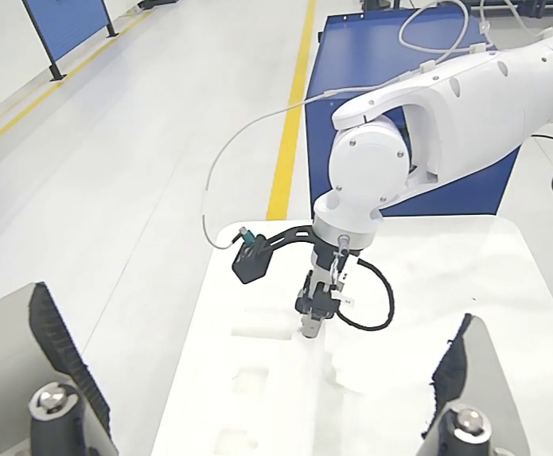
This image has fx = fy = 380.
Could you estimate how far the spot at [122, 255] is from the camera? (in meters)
I'd estimate 1.76 m.

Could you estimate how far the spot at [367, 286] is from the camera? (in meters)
I'd estimate 0.67 m.

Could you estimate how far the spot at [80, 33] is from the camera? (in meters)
I'd estimate 4.56 m.

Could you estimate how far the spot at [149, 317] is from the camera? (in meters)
I'd estimate 1.44 m.

